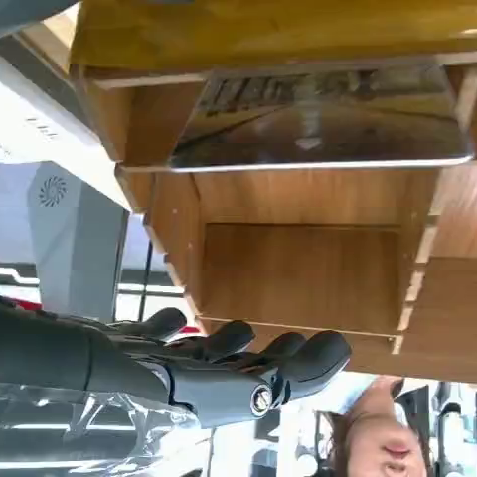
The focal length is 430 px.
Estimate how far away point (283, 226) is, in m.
0.220
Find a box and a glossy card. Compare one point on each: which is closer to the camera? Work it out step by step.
Box: at (314, 262), depth ≈ 21.0 cm
Glossy card: at (314, 114), depth ≈ 8.9 cm
Comparison: 8.9 < 21.0
Closer: glossy card
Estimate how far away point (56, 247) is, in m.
1.154
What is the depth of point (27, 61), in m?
0.200
